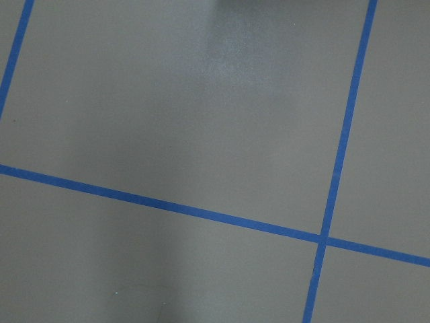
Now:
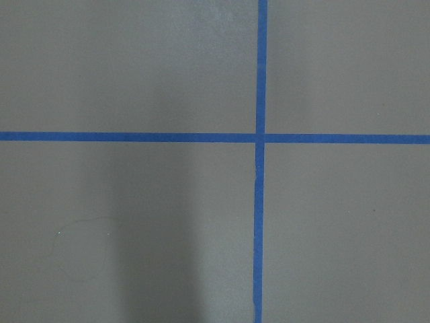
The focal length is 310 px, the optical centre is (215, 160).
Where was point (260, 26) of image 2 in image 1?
[342, 140]
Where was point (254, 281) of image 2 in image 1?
out of view
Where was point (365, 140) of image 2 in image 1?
[414, 261]
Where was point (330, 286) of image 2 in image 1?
out of view
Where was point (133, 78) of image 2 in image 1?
[219, 161]
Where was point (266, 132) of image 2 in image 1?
[330, 235]
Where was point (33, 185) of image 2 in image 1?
[101, 242]
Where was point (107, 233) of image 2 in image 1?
[163, 302]
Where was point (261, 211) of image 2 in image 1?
[310, 308]
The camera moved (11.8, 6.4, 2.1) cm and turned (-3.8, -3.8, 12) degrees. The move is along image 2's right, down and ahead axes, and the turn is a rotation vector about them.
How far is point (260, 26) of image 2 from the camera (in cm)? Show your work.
Match in image 1: (342, 140)
Lens distortion: small
Without the rotation = (342, 140) rotated by (3.8, 3.8, -12) degrees = (358, 89)
Disparity in x = 358 - 260 = 98 px
Pixels from centre = 358 - 215 = 143 px
Depth = (focal length · move right - pixels from centre · move ahead) / disparity = (310 · 11.8 - 143 · 2.1) / 98 = (3658 - 300.3) / 98 = 3357.7 / 98 = 34.3 cm
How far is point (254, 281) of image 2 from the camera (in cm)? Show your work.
Match in image 1: out of view, so can't triangulate
Depth by eye ≈ 34.7 cm
